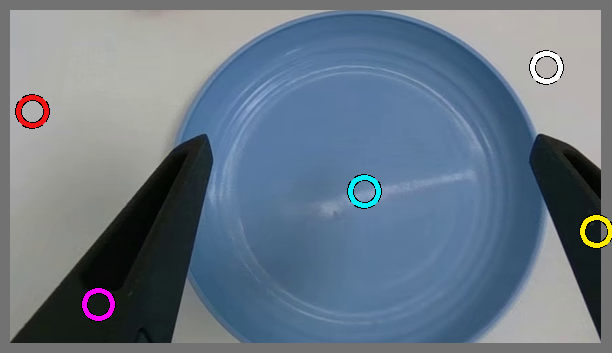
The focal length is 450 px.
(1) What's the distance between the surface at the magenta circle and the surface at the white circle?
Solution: Just about 28.1 cm.
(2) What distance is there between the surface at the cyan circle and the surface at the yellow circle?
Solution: ~16.7 cm
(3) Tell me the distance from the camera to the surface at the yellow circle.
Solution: Its depth is about 8.9 cm.
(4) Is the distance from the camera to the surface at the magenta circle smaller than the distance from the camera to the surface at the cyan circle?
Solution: yes
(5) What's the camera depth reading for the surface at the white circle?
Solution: 26.7 cm, roughly.
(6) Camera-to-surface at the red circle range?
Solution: It's roughly 29.4 cm from the lens.
